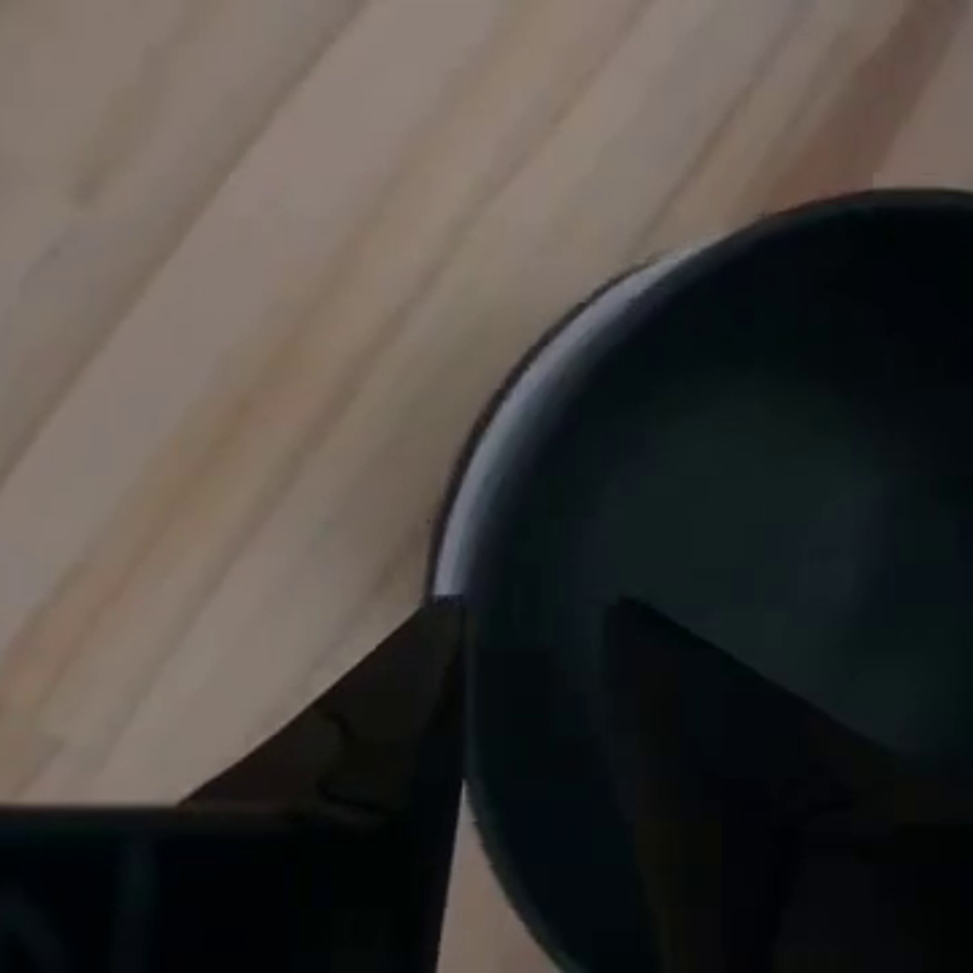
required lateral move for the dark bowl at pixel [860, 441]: Right.
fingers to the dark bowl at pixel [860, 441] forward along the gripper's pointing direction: 91 mm.
